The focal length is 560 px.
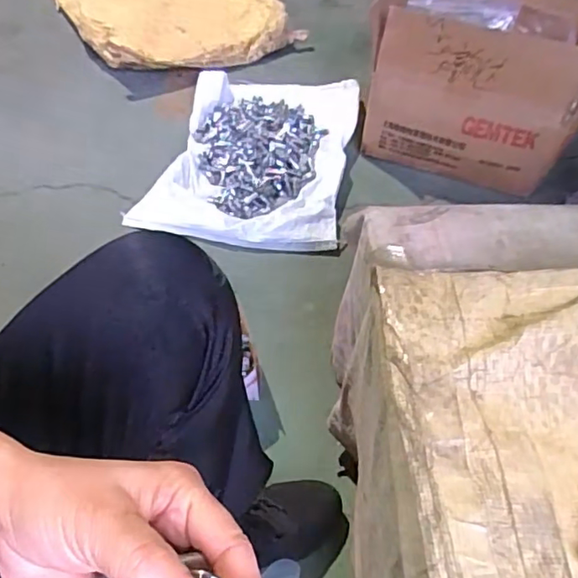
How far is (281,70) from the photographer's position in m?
1.484

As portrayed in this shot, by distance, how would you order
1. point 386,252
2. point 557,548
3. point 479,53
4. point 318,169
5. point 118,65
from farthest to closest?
point 118,65
point 318,169
point 479,53
point 386,252
point 557,548

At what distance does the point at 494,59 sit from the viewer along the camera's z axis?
3.352 feet

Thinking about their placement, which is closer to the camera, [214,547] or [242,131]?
[214,547]

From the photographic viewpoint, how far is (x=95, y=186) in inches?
45.36

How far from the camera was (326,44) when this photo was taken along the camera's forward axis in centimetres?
153.0

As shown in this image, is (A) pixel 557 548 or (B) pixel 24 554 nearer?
(B) pixel 24 554

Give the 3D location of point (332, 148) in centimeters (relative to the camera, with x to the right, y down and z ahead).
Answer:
(8.7, -28.8, 124.2)

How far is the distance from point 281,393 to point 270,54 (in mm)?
1044

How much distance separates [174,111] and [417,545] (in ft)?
3.902

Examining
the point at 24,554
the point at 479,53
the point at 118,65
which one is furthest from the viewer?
the point at 118,65

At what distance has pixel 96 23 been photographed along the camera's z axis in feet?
5.426

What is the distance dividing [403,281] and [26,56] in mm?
1393

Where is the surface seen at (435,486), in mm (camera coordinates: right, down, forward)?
(103, 141, 393)

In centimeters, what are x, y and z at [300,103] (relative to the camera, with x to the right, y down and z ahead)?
(2.1, -40.5, 133.1)

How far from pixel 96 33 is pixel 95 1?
0.179 metres

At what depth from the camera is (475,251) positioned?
58.1 cm

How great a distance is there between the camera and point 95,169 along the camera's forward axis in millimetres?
1178

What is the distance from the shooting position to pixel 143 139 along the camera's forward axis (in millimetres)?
1290

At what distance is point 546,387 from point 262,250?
636 millimetres

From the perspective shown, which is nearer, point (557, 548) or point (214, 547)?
point (214, 547)

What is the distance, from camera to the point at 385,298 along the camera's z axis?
51.1 cm

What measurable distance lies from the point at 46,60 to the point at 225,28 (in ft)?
1.572
